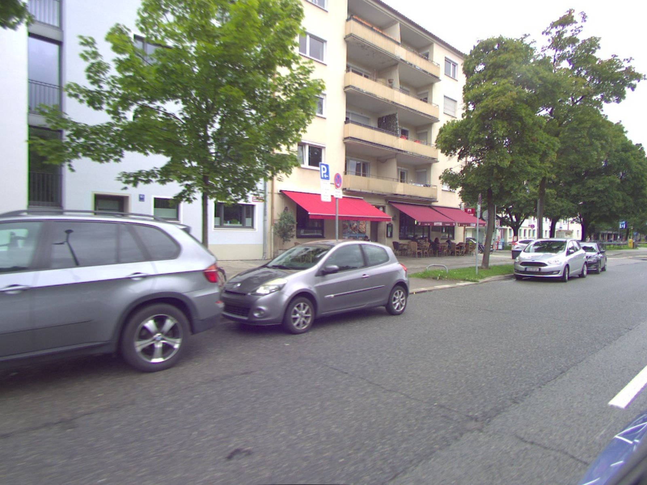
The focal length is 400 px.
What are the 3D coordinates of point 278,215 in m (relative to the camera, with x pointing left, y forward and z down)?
(2.14, 19.14, -1.27)

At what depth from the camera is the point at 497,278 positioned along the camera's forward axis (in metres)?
15.6

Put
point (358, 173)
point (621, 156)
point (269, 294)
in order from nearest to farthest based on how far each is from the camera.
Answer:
1. point (269, 294)
2. point (358, 173)
3. point (621, 156)

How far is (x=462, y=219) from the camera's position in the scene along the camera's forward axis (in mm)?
27284

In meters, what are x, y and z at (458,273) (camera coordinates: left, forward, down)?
(-5.16, 15.60, 1.11)

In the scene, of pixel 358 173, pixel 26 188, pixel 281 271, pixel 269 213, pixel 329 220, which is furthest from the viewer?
pixel 358 173

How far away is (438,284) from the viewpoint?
43.9 feet

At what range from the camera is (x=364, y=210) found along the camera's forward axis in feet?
68.3

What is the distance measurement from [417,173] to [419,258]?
356 inches

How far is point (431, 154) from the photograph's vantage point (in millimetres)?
27554

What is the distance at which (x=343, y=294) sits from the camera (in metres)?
7.05

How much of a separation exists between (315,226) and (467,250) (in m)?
13.4

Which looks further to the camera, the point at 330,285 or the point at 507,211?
the point at 507,211

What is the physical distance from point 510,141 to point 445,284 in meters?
6.76

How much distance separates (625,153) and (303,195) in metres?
40.5

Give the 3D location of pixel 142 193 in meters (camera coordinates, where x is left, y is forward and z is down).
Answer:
(6.76, 14.70, -1.76)

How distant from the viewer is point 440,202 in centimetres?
2939

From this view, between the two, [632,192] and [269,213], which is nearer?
[269,213]

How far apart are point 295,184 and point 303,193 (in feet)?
2.06

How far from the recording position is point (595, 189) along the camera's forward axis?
1686 inches

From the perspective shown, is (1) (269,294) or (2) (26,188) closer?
(1) (269,294)

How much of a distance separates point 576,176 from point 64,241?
50659 mm

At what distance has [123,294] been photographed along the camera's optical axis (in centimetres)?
430
